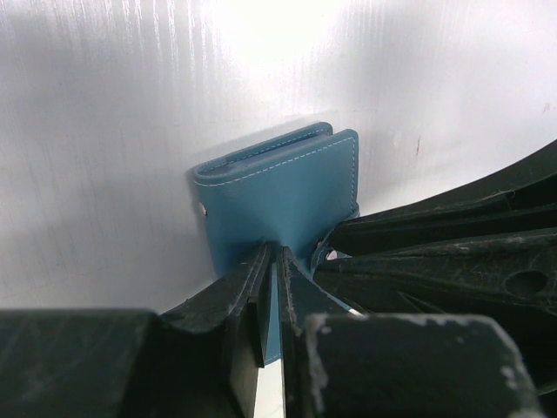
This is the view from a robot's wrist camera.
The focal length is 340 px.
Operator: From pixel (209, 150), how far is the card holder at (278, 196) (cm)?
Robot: Around 3.5 centimetres, point to point.
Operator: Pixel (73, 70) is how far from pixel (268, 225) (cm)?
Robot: Close to 8.9 centimetres.
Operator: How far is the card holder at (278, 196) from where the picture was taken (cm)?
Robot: 14.7 centimetres, roughly.
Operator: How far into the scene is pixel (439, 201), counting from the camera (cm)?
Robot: That's 13.6 centimetres.
